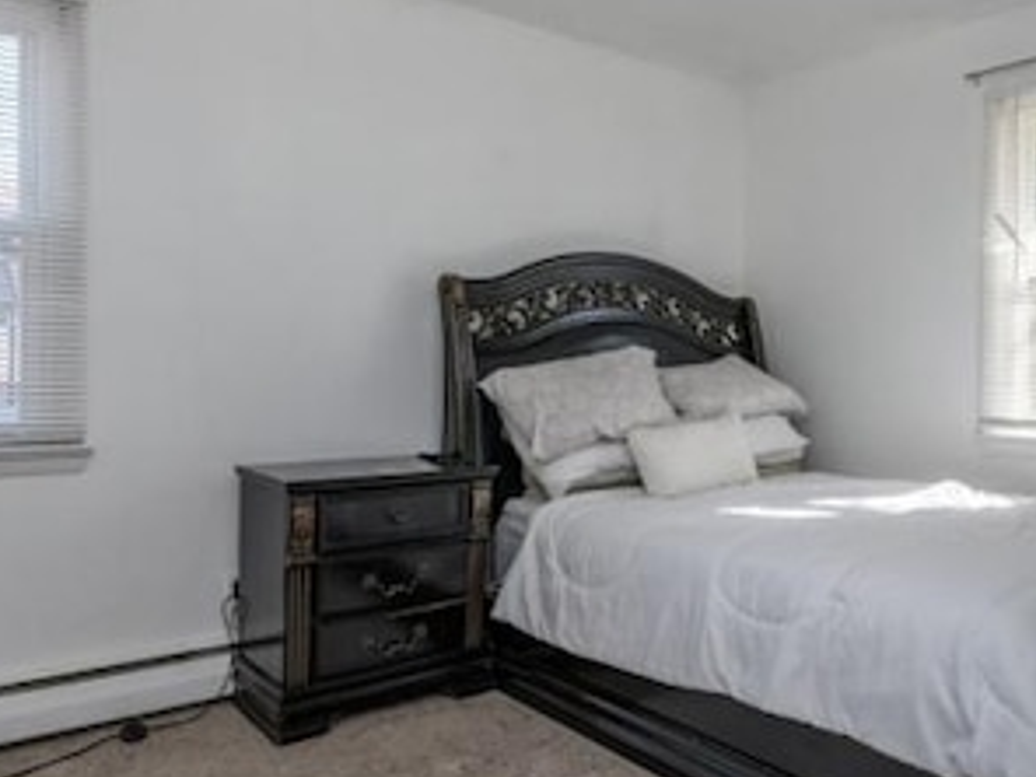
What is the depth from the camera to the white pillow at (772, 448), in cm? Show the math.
Opposite edges: (748, 443), (810, 443)
Real size parallel to the image plane ≈ 24.7 cm
Size in pixels = 810 − 748 = 62 px
Focal length ≈ 950 px
Distance = focal length × real size ÷ size in pixels = 950 × 24.7 ÷ 62 = 378.5 cm
